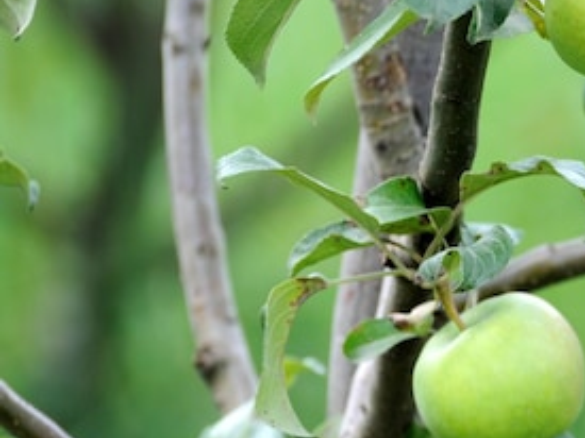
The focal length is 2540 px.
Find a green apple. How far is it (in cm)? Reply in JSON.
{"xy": [500, 379], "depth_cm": 93.1}
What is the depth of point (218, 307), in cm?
136.1
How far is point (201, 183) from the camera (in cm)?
138.0
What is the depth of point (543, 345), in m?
0.94
